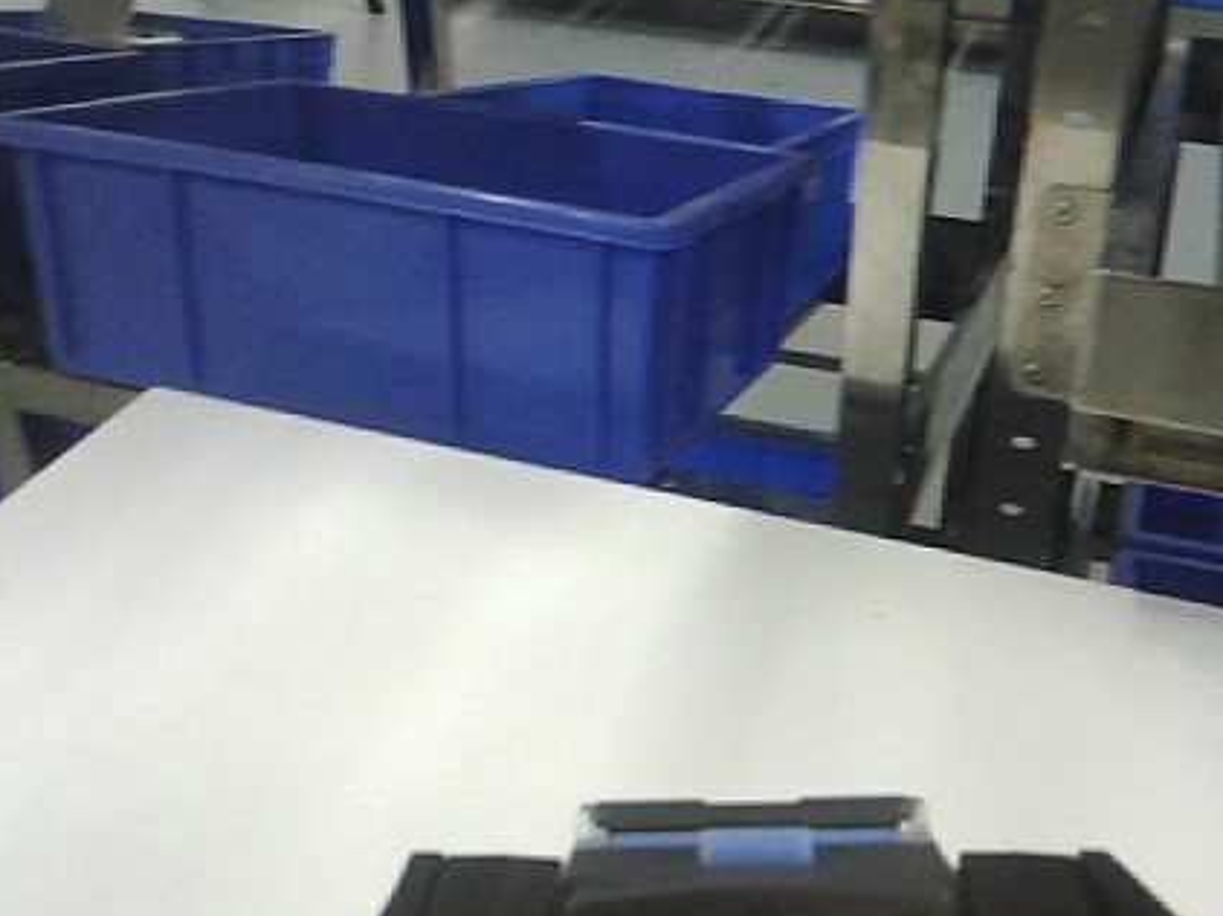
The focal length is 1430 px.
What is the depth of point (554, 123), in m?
1.163
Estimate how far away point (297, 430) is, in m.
0.853
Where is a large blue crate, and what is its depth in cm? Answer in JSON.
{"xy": [526, 288], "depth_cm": 87.0}
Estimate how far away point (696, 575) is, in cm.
75.9
